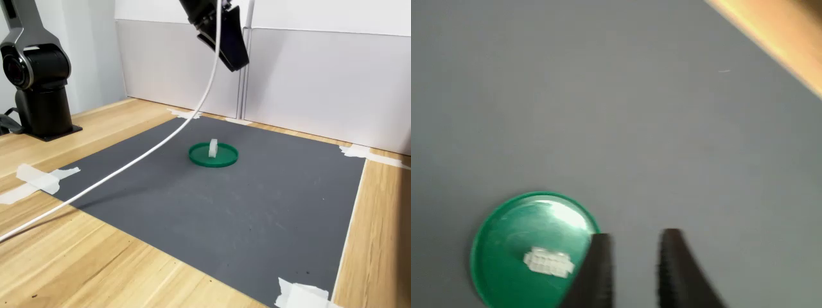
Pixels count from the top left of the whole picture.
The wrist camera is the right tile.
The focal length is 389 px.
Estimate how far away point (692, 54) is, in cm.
28.6
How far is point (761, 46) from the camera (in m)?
0.298
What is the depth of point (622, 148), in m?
0.273
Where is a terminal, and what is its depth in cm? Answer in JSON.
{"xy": [547, 261], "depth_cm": 24.2}
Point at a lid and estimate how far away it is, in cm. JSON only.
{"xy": [508, 231], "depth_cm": 25.5}
